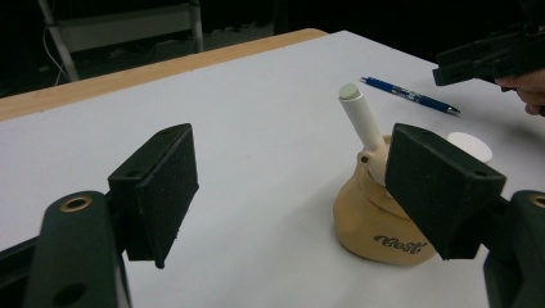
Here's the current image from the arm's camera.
Query: What distance separates the spot at [50, 200] from the cup @ [379, 225]? [cm]
Result: 27.0
Query: Depth reading at the spot at [197, 289]? [cm]
Result: 19.3
Query: Need depth of the cup @ [379, 225] from the camera. [cm]
Result: 18.9
